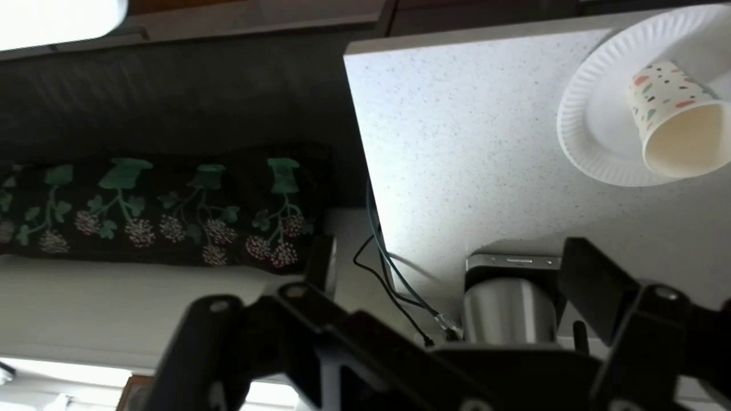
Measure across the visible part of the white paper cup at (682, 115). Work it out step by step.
Physical size: about 12.6 cm
Opposite edges: (667, 62), (699, 175)
Size in pixels = sqrt((699 - 667)^2 + (175 - 62)^2) = 117 px
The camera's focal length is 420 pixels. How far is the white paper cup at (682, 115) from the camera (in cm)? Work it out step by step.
Depth = focal length * physical size / size in pixels = 420 * 12.6 / 117 = 45.2 cm
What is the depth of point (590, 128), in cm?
52.3
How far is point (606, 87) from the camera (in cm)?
48.4
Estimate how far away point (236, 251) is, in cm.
104.9
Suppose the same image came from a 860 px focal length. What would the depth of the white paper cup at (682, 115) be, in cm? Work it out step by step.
Depth = focal length * physical size / size in pixels = 860 * 12.6 / 117 = 92.6 cm
